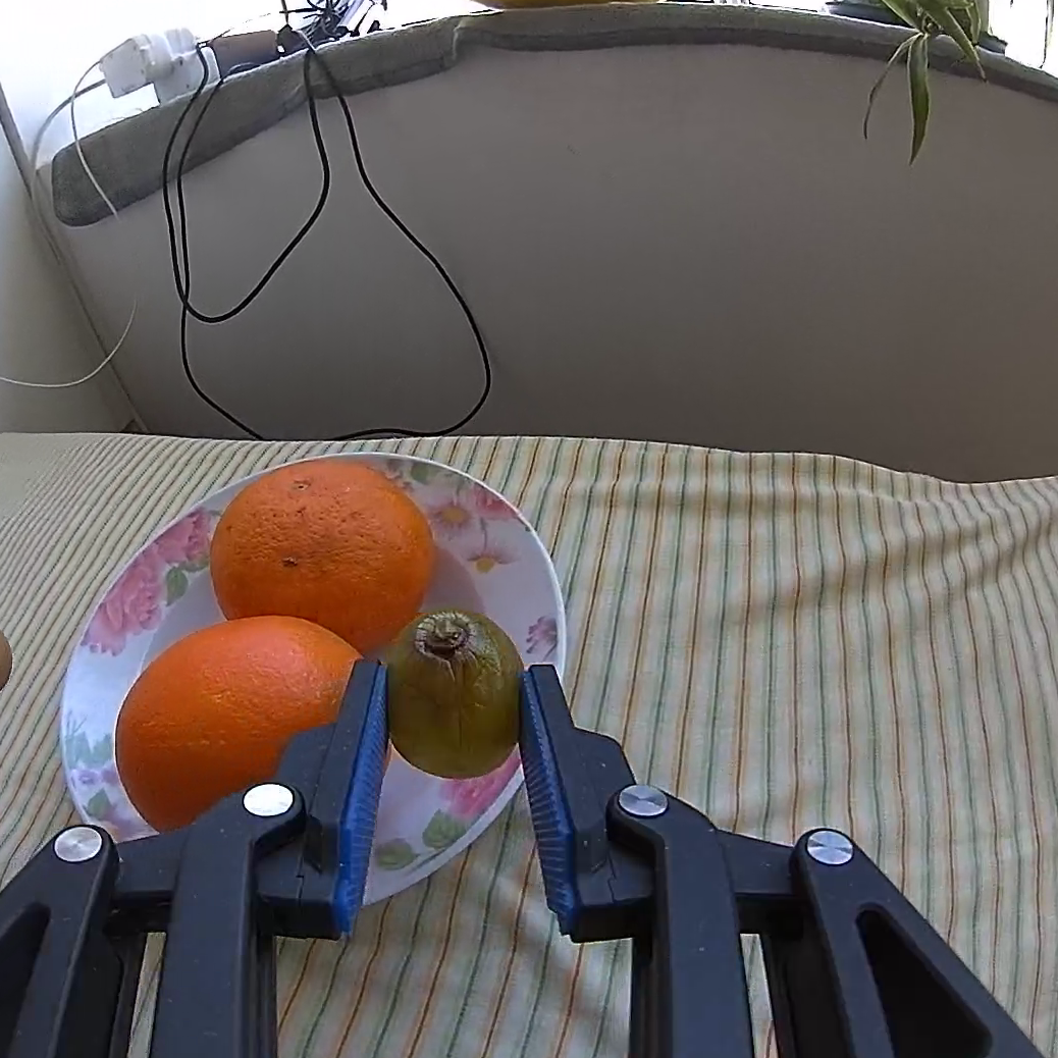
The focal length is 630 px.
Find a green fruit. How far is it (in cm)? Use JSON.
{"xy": [451, 668], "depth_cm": 11.2}
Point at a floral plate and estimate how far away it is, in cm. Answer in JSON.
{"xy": [495, 566], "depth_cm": 20.5}
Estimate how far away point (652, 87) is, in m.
0.291
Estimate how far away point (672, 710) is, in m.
0.180
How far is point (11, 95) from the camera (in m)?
0.394
